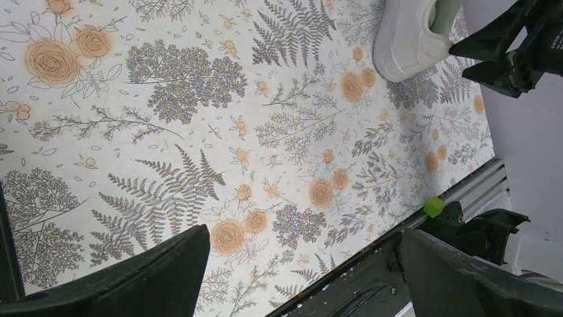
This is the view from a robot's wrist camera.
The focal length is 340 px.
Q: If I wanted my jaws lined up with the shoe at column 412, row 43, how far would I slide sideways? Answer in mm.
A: Right 149 millimetres
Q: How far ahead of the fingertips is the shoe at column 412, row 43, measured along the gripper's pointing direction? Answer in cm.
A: Approximately 40 centimetres
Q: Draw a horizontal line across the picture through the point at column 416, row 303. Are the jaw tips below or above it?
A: Above
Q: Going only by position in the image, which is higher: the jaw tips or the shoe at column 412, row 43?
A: The shoe at column 412, row 43
